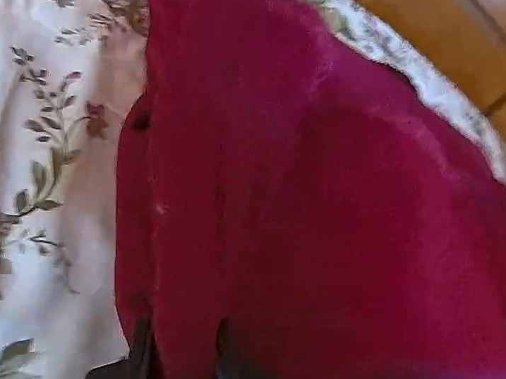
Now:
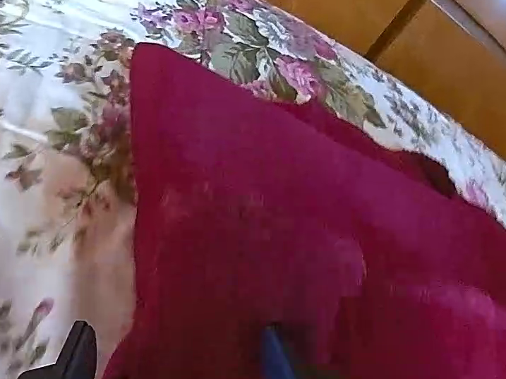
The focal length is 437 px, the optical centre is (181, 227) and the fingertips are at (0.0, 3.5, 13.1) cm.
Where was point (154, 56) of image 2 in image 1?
out of view
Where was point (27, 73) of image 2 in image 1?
out of view
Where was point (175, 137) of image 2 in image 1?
out of view
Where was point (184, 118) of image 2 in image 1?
out of view
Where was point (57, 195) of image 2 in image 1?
[86, 15]
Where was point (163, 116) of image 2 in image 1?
out of view
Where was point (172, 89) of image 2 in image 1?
out of view
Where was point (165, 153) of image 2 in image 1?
out of view
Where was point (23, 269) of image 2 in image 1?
[58, 51]
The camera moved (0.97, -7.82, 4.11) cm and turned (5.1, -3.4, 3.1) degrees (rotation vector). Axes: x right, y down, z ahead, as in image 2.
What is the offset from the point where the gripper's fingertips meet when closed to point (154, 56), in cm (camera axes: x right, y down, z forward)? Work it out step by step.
Same point in image 1: out of view, so can't triangulate
Depth by eye ≈ 21.7 cm
Right of the camera ≈ -1.4 cm
Down from the camera ≈ -9.0 cm
From the fingertips = (right, down, depth) - fingertips = (-1.4, -9.0, 21.7) - (0.0, 3.5, 13.1) = (-1.4, -12.5, 8.6) cm
Between the fingers? no
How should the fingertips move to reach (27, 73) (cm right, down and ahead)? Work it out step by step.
Same point in image 1: out of view, so can't triangulate
Depth by eye ≈ 22.2 cm
Right of the camera ≈ -8.6 cm
Down from the camera ≈ -8.6 cm
From the fingertips = (right, down, depth) - fingertips = (-8.6, -8.6, 22.2) - (0.0, 3.5, 13.1) = (-8.6, -12.1, 9.1) cm
Between the fingers? no
